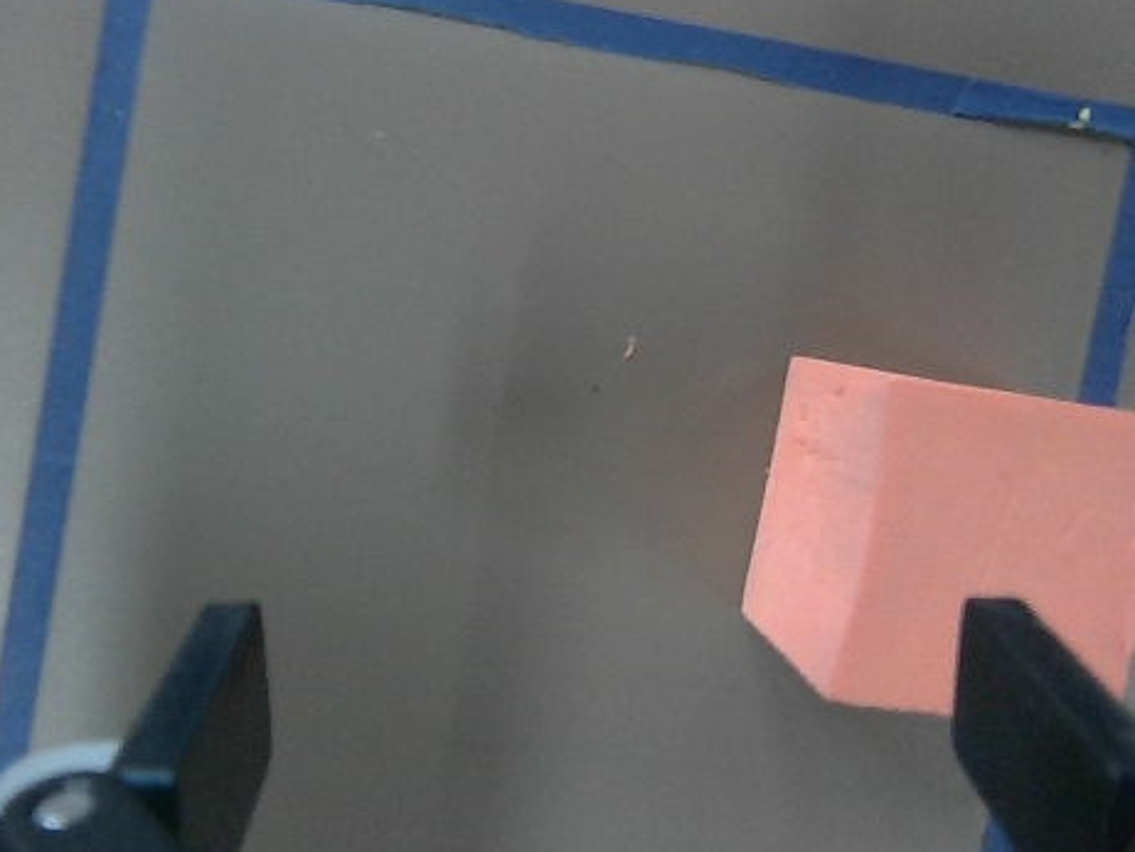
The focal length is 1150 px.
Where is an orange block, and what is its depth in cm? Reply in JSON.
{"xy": [924, 496], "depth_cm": 22.0}
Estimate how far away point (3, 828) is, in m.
0.10
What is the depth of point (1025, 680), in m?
0.12
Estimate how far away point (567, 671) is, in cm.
27.7
